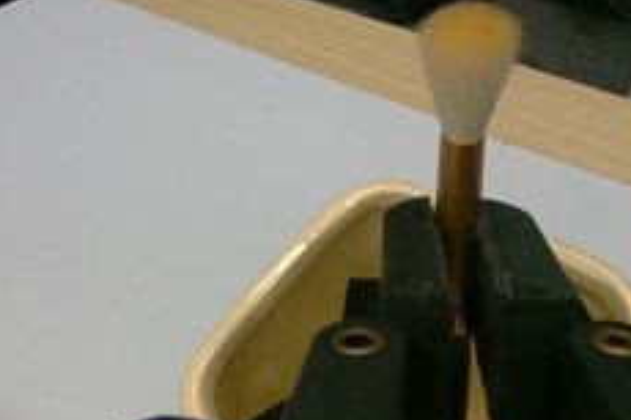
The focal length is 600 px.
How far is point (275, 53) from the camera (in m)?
0.442
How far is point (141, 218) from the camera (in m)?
0.304
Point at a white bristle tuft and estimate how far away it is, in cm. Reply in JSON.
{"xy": [470, 34], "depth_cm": 7.8}
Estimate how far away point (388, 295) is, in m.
0.074
